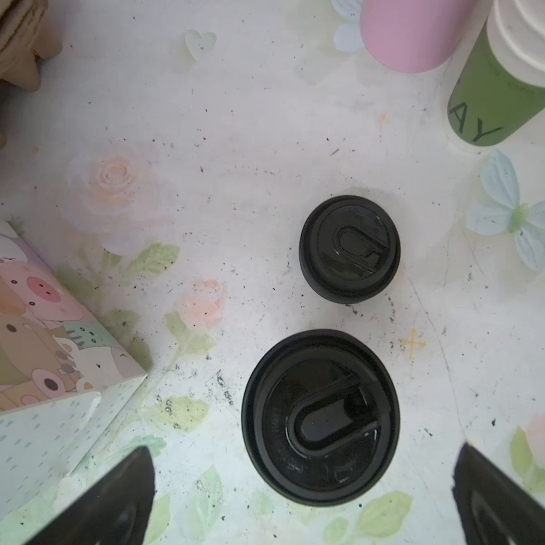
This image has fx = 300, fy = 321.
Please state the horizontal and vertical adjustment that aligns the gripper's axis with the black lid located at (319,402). The in-plane displacement from the gripper axis to the black lid located at (319,402) amounts to 1.0 cm right and 3.4 cm down.
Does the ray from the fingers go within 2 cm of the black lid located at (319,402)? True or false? false
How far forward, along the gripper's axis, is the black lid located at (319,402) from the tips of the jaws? Moving straight along its axis, the tool tip reaches the level of the black lid located at (319,402) after 5.6 cm.
